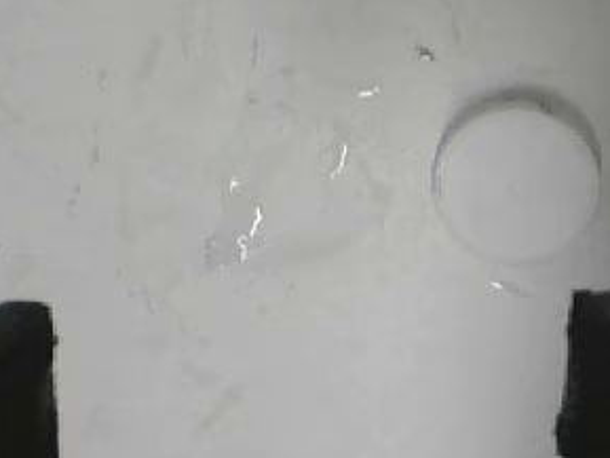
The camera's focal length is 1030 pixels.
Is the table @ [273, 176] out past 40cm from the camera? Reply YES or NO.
NO

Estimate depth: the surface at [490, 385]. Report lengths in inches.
About 10.5in

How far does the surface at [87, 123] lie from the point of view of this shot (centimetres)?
About 26.8cm

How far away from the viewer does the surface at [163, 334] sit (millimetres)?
About 282mm

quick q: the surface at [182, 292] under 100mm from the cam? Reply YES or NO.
NO

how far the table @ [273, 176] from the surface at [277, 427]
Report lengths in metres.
About 0.070m

